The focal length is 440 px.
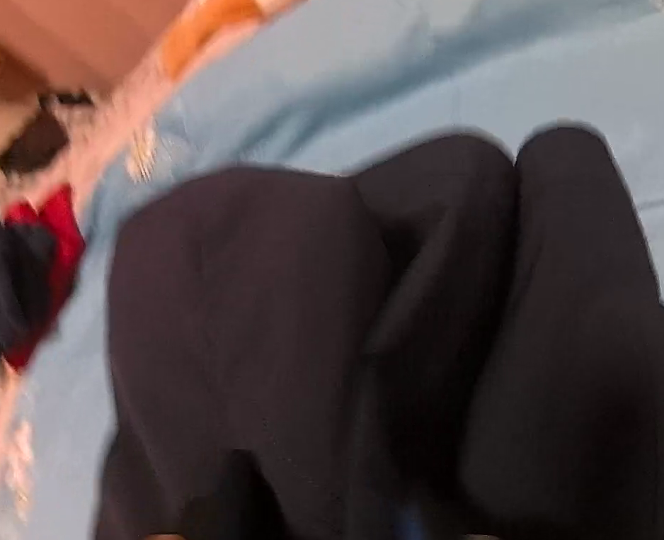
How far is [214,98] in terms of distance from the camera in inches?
14.74

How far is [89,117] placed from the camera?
1065 mm

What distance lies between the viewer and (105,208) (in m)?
0.534

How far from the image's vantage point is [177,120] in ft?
1.331

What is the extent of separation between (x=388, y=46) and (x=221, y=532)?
301 mm

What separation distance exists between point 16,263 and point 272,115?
1.439 feet

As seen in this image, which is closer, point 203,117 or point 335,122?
point 335,122

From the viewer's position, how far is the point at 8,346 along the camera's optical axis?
50.1 cm

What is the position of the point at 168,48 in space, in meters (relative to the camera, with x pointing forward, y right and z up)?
(0.602, -0.252, 0.369)

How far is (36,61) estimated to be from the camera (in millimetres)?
1123

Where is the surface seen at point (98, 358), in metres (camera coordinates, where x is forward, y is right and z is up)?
(0.412, -0.252, -0.087)

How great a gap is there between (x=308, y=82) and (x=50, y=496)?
46.8cm

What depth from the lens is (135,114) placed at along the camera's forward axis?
2.282 ft

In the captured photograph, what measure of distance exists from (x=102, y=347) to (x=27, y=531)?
249 millimetres

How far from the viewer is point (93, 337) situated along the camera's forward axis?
44.8 centimetres

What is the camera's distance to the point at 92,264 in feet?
1.883

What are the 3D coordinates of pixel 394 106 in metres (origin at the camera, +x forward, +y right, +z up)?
(0.300, 0.045, 0.120)

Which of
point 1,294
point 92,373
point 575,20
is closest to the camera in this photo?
point 575,20

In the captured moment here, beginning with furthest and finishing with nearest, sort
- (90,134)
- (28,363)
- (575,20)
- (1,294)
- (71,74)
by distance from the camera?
(71,74), (90,134), (28,363), (1,294), (575,20)

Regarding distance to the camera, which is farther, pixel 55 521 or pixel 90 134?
pixel 90 134

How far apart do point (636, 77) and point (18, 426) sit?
0.799 m

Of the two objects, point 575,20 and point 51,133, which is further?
point 51,133

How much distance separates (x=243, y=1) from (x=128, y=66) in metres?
0.992
